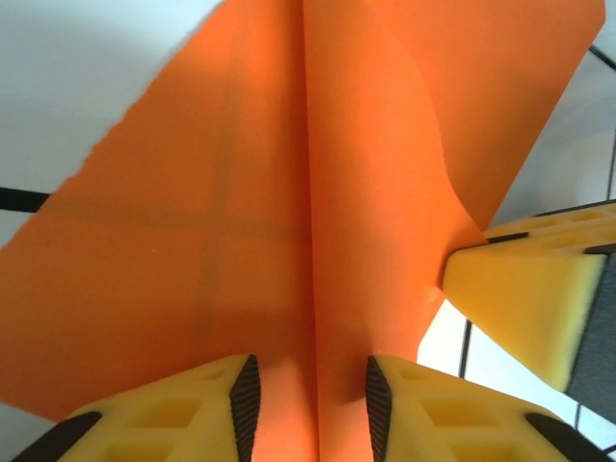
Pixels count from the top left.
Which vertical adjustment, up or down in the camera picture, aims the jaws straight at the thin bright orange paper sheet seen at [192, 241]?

up

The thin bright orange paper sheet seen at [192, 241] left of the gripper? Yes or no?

yes

